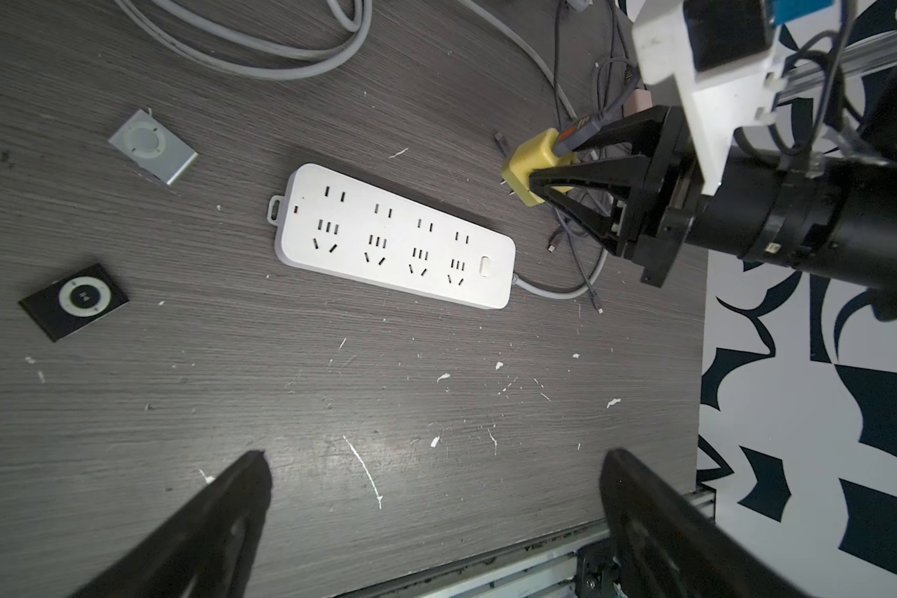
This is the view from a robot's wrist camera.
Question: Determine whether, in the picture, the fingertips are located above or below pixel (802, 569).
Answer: above

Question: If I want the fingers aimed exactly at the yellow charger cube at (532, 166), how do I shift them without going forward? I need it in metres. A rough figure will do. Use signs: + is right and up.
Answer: +0.07, +0.04

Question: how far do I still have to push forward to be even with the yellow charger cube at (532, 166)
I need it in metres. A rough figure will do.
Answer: 0.19

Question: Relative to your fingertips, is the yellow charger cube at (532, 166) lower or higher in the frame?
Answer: higher

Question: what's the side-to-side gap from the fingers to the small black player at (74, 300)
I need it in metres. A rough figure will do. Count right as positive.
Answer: -0.21

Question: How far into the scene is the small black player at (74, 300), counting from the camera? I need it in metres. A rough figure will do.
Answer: 0.21

